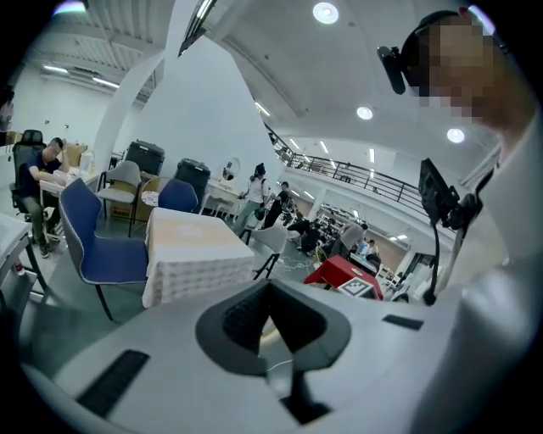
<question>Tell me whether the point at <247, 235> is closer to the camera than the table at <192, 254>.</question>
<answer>No.</answer>
